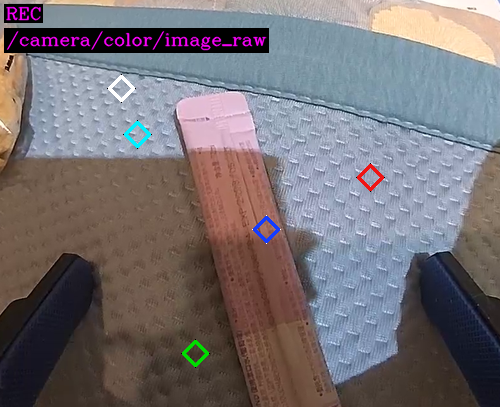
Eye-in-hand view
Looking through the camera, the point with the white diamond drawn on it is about 0.19 m away.
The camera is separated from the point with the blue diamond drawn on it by 0.14 m.
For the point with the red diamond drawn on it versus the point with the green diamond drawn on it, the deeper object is the point with the red diamond drawn on it.
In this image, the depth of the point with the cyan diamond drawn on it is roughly 0.17 m.
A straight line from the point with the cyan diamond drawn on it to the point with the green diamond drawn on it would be 0.10 m long.
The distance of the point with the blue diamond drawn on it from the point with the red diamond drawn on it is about 0.05 m.
